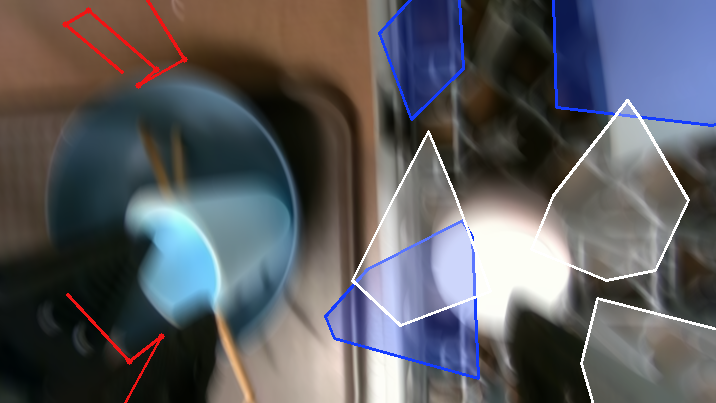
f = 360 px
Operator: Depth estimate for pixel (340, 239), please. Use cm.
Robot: 27.5 cm.
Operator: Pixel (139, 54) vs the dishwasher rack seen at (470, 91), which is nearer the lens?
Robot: The dishwasher rack seen at (470, 91).
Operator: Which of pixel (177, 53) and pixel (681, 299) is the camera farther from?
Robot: Pixel (177, 53).
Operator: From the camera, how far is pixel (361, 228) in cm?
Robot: 27.4 cm.
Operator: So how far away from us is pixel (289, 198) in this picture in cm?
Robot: 25.9 cm.
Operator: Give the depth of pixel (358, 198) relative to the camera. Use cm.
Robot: 27.3 cm.
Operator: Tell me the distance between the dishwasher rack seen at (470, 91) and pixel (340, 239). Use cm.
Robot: 14.0 cm.
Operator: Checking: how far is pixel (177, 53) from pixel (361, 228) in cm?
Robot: 21.0 cm.
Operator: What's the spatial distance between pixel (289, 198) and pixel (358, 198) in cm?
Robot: 5.1 cm.
